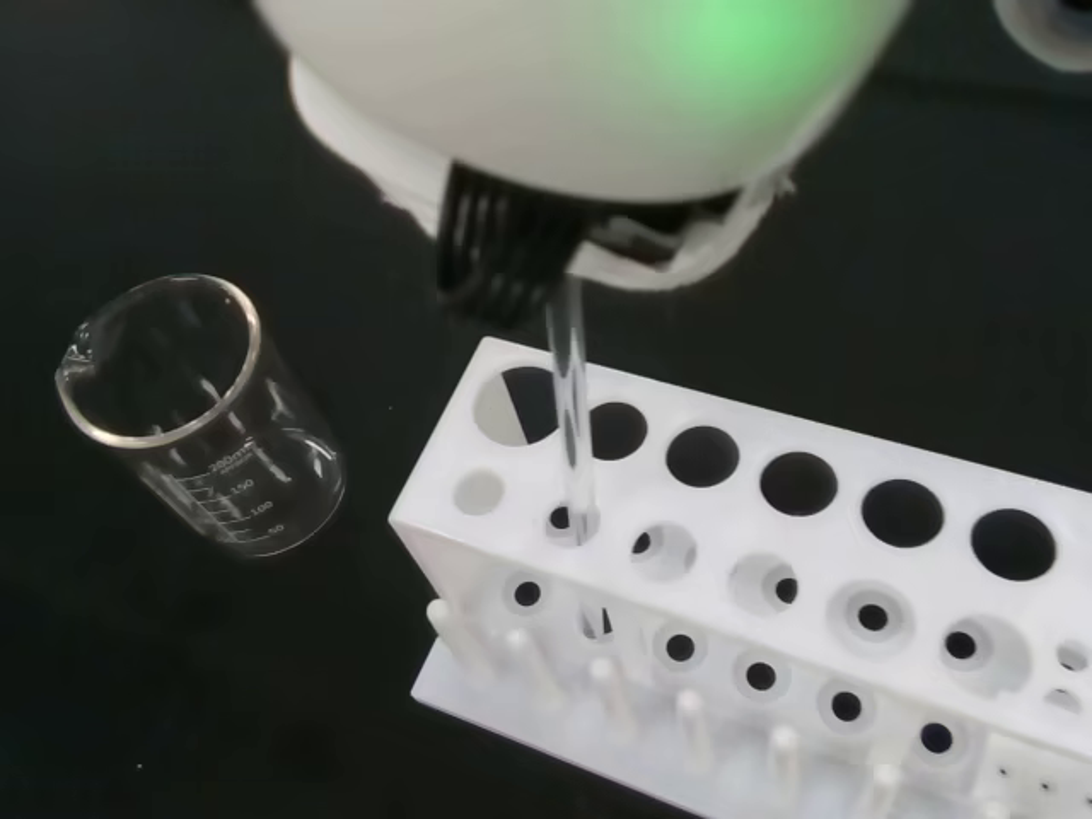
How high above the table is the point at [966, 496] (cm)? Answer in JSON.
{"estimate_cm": 8.9}
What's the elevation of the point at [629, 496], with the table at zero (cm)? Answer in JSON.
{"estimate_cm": 8.9}
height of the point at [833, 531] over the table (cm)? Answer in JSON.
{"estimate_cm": 9.0}
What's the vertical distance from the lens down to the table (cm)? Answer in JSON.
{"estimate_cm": 36.4}
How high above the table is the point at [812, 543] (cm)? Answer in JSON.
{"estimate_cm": 9.0}
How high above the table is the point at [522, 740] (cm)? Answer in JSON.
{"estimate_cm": 0.0}
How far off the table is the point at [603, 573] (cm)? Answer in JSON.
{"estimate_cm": 9.0}
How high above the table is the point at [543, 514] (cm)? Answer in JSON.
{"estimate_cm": 8.9}
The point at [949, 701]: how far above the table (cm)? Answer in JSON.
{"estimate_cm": 9.0}
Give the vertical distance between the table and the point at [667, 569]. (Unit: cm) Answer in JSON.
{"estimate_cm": 6.8}
